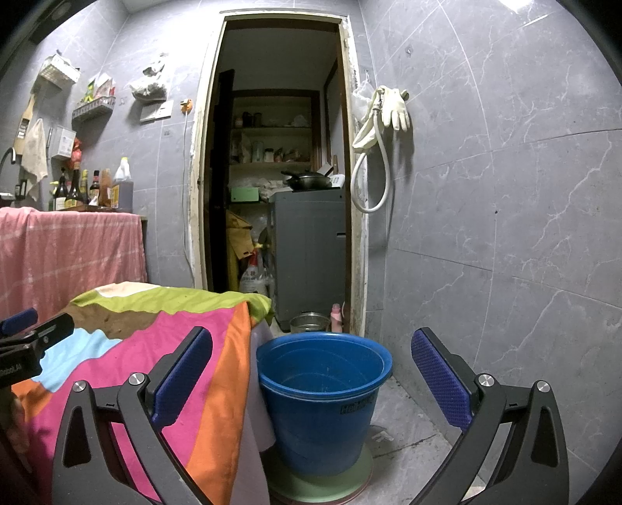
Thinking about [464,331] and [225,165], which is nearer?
[464,331]

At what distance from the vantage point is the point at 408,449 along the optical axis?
1.717 ft

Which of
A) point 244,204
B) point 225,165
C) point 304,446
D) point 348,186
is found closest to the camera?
point 304,446

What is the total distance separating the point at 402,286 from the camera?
35.56 inches

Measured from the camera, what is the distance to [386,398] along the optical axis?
2.609ft

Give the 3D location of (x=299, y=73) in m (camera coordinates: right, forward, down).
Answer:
(-0.083, 1.736, -1.726)

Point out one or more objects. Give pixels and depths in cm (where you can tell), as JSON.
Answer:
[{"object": "bucket", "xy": [325, 389]}, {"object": "doorway", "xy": [276, 155], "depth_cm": 212.7}]

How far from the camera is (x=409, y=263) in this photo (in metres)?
0.847

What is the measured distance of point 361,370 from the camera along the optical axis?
489 mm

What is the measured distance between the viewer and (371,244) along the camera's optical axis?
1.029m

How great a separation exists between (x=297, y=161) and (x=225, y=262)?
119.2 cm

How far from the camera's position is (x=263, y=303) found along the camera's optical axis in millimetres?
508

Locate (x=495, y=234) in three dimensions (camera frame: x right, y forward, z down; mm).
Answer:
(441, 437, -59)

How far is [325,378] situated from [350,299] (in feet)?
2.008

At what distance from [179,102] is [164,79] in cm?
19.4

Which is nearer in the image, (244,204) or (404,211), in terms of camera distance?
(404,211)

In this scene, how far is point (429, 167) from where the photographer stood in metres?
0.670

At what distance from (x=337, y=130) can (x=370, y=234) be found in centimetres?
117.3
